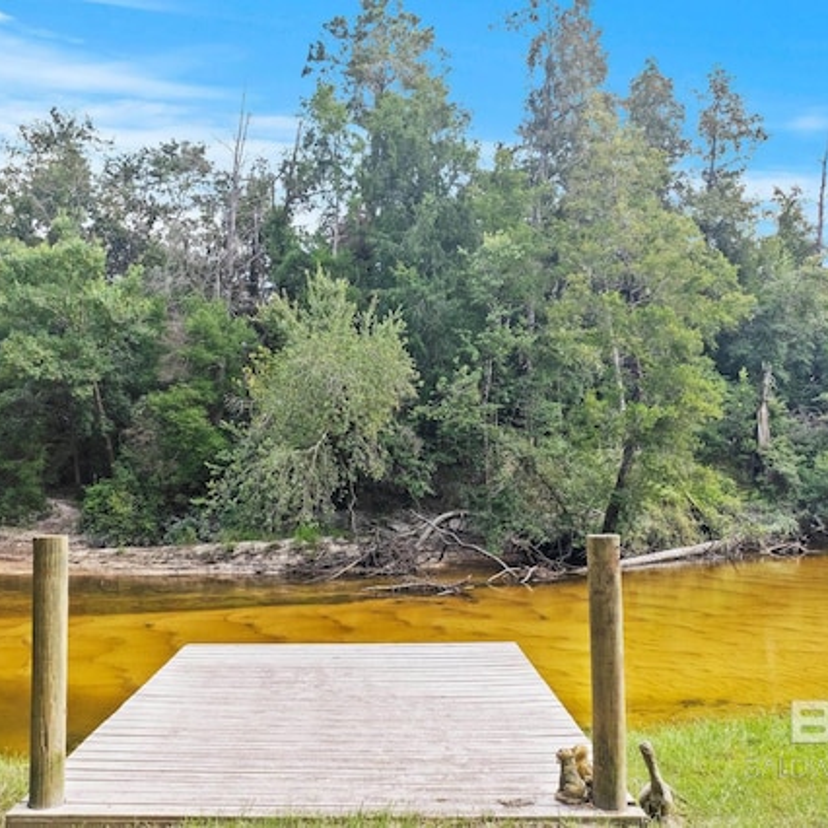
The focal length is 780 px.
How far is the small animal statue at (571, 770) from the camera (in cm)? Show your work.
Opposite edges: (575, 745), (574, 804)
Physical size ≈ 27.3 cm
Apparent size = √((575 − 574)² + (804 − 745)²) = 59 px
Depth = focal length × physical size ÷ apparent size = 780 × 27.3 ÷ 59 = 360.9 cm
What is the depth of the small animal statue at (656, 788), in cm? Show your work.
Opposite edges: (638, 745), (669, 818)
Physical size ≈ 36.4 cm
Apparent size = √((669 − 638)² + (818 − 745)²) = 79 px
Depth = focal length × physical size ÷ apparent size = 780 × 36.4 ÷ 79 = 359.4 cm
